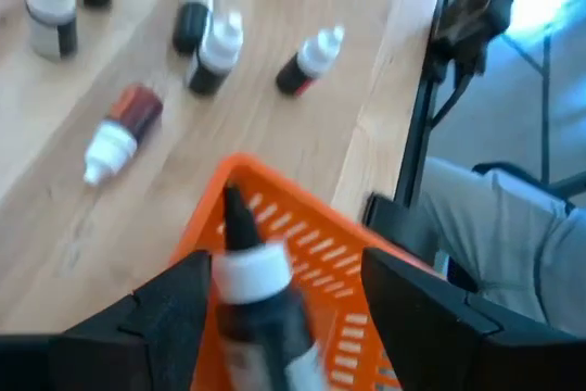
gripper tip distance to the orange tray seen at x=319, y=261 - 2 in.
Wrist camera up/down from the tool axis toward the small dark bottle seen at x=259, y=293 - Down.
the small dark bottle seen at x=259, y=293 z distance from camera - 5 in.
